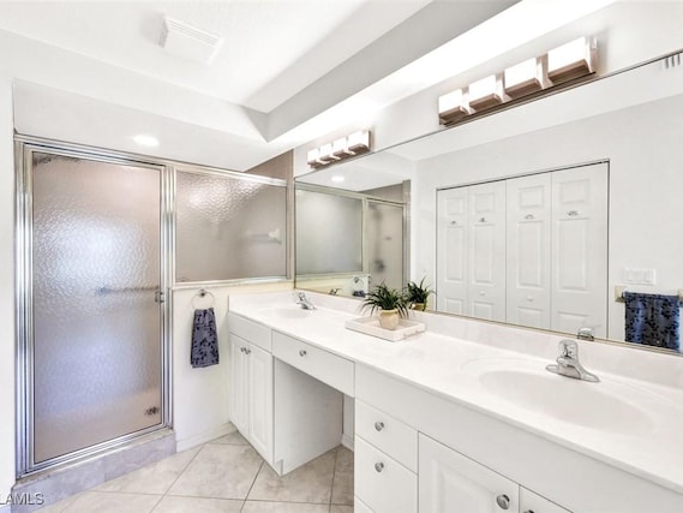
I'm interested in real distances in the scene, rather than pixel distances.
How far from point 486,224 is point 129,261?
2.04 m

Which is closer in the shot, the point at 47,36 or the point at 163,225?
the point at 47,36

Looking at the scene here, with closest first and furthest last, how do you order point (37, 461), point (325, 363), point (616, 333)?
point (616, 333)
point (325, 363)
point (37, 461)

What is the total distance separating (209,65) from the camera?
64.7 inches

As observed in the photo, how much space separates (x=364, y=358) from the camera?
1.24 m

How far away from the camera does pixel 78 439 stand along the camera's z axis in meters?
1.80

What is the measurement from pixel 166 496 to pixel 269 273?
145 centimetres

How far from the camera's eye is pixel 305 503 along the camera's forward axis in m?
1.61

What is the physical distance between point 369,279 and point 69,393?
1.83 metres

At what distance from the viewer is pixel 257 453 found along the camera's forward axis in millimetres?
2049

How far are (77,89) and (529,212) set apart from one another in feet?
6.91

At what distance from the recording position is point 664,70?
0.96 metres

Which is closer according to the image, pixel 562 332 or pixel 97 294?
pixel 562 332

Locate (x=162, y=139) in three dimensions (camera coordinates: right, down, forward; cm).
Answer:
(-110, -72, 194)

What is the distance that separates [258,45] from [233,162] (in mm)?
1150

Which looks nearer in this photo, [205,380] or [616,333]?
[616,333]

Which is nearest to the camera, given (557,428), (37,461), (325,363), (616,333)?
(557,428)

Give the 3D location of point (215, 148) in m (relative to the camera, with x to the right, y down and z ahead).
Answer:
(-0.86, -0.74, 2.16)

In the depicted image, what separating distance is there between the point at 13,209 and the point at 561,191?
2478mm

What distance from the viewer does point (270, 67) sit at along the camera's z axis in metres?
1.67

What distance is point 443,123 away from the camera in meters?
1.49

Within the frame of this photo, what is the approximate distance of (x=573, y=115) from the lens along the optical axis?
3.74ft

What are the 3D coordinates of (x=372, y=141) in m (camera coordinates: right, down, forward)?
(0.19, -0.68, 1.86)
